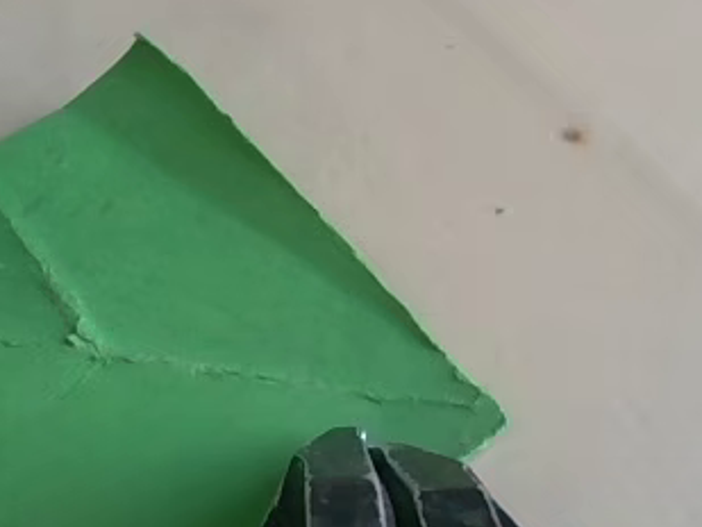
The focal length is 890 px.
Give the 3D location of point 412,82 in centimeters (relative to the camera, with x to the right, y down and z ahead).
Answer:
(1.0, -2.8, 14.6)

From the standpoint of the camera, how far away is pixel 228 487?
0.101 metres

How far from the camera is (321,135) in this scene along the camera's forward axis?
0.451 ft

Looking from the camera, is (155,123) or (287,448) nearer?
(287,448)

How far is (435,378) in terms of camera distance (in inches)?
4.47

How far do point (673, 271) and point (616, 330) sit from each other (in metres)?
0.014

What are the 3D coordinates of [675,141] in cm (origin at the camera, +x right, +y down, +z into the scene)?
(5.1, -1.9, 14.3)

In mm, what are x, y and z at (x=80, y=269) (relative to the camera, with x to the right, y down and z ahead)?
(-36, 1, 117)

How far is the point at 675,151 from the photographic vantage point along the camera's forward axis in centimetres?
14.2

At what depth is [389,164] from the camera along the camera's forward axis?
13.5 cm

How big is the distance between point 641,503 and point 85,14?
4.50 inches

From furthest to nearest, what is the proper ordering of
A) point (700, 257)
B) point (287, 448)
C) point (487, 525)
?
point (700, 257)
point (287, 448)
point (487, 525)

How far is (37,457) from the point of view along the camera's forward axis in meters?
0.102

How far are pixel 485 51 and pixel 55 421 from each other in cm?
9.2

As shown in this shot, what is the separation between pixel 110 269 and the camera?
4.63 inches

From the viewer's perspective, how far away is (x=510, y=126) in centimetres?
14.2

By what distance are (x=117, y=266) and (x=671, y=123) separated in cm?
8.9

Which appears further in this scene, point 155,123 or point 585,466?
point 155,123

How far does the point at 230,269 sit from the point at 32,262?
0.026m

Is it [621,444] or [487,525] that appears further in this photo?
[621,444]

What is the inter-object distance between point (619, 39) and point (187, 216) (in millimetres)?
82

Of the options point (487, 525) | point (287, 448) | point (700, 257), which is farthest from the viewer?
point (700, 257)

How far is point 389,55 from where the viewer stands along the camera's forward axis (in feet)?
0.491
